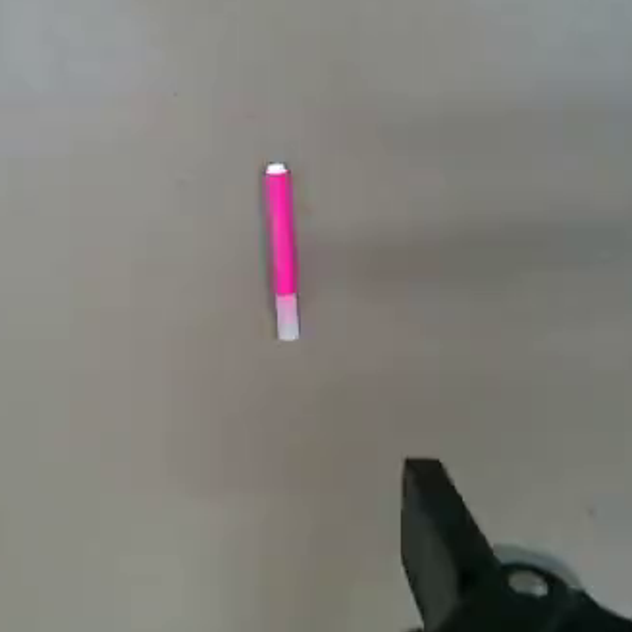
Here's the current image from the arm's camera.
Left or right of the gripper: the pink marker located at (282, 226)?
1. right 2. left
1.
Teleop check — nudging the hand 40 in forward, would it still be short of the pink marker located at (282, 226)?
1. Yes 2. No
2.
